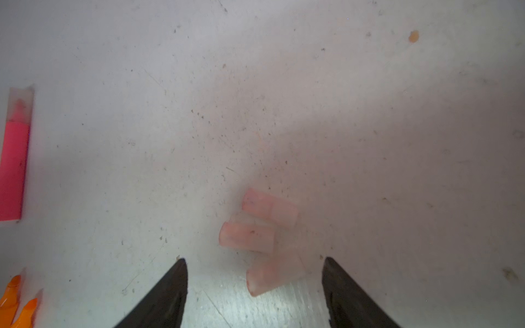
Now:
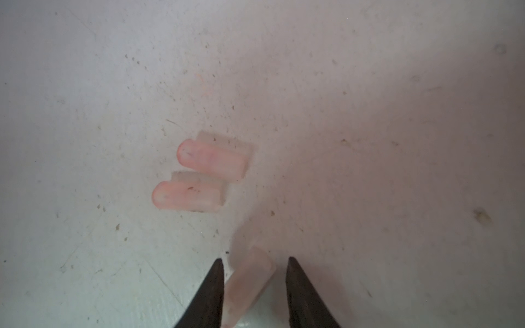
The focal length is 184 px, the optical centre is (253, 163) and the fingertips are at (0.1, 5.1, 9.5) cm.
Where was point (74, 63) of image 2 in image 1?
[145, 112]
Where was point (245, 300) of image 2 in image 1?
out of view
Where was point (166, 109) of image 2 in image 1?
[226, 158]
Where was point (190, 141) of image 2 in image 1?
[252, 191]
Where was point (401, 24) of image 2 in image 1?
[432, 106]
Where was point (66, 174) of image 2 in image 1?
[133, 206]
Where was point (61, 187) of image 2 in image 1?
[127, 218]
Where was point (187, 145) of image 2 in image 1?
[251, 195]
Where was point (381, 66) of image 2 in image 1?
[415, 139]
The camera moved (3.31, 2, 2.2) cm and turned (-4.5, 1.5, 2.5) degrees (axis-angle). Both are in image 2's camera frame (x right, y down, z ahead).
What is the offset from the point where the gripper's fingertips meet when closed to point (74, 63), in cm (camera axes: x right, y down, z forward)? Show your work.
Match in image 1: (145, 112)
Lens distortion: small
Without the rotation = (145, 112) rotated by (4.5, -1.5, -2.5) degrees = (133, 100)
Shift in x = 133 − 74 = 59 px
Pixels from centre = 133 − 253 = -120 px
Depth = (focal length × move right − pixels from centre × move ahead) ÷ shift = (184 × 3.31 − (-120) × 2.2) ÷ 59 = (609.04 − (-264)) ÷ 59 = 873.04 ÷ 59 = 14.8 cm
Right of the camera ≈ -14.4 cm
Down from the camera ≈ -7.6 cm
From the fingertips = (right, down, depth) − fingertips = (-14.4, -7.6, 14.8) − (0.1, 5.1, 9.5) = (-14.5, -12.7, 5.3) cm
If I closed now, would that point be between the fingertips? no
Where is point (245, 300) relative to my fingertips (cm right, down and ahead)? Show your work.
Match in image 1: out of view, so can't triangulate
Depth ≈ 9.8 cm
Right of the camera ≈ -0.4 cm
Down from the camera ≈ 6.8 cm
From the fingertips = (right, down, depth) − fingertips = (-0.4, 6.8, 9.8) − (0.1, 5.1, 9.5) = (-0.5, 1.7, 0.3) cm
If I closed now, would that point be between the fingertips? maybe
